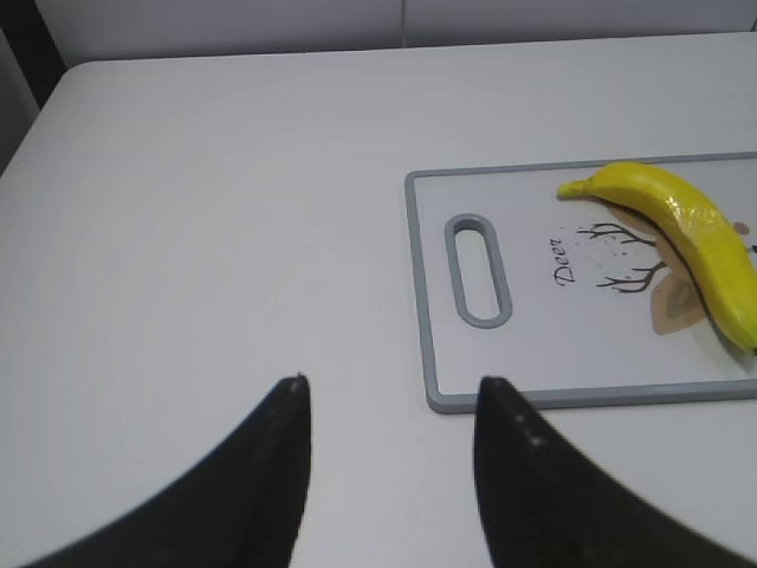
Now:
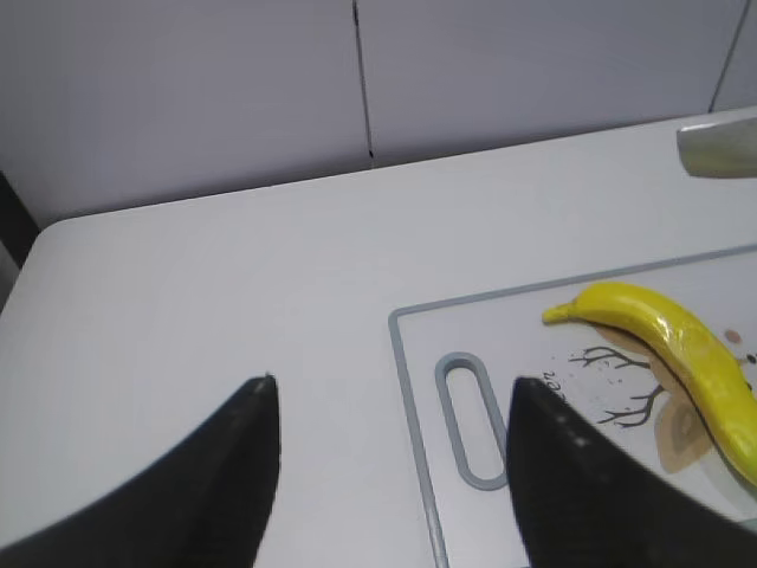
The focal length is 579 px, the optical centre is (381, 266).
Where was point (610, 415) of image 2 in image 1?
[610, 281]
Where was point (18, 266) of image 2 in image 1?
[38, 105]
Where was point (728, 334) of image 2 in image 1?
[737, 225]
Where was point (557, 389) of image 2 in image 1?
[562, 255]
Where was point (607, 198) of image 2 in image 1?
[637, 97]
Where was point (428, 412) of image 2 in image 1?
[434, 262]
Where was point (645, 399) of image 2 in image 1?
[646, 271]
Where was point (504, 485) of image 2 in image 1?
[498, 328]
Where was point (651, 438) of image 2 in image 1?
[646, 303]
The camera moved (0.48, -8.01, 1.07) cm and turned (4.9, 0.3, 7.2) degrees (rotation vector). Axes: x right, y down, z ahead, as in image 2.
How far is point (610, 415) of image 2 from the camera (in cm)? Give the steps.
Same point in image 1: (610, 281)
Lens distortion: small
With the camera's turn undone = (610, 281) rotated by (-4.9, -0.3, -7.2) degrees = (611, 302)
Parallax in y = 302 - 415 = -113 px
Pixels from centre = 302 - 266 = 36 px
Depth = (focal length * move down - pixels from centre * move ahead) / parallax = (579 * (-8.01) - 36 * 1.07) / (-113) = (-4637.79 - 38.52) / (-113) = -4676.31 / (-113) = 41.4 cm
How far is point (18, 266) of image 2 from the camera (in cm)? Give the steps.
Same point in image 1: (38, 105)
Lens distortion: small
With the camera's turn undone = (38, 105) rotated by (-4.9, -0.3, -7.2) degrees = (25, 200)
Parallax in y = 200 - 266 = -66 px
Pixels from centre = 200 - 266 = -66 px
Depth = (focal length * move down - pixels from centre * move ahead) / parallax = (579 * (-8.01) - (-66) * 1.07) / (-66) = (-4637.79 - (-70.62)) / (-66) = -4567.17 / (-66) = 69.2 cm
